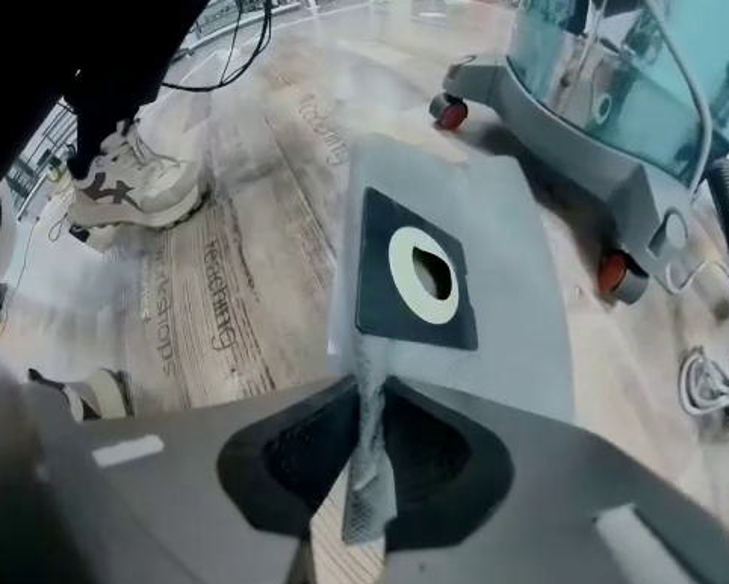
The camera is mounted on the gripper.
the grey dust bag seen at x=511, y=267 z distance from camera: 18.1 centimeters
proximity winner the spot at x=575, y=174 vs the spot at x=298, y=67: The spot at x=575, y=174
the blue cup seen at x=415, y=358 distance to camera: Not in the image
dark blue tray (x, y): Not visible
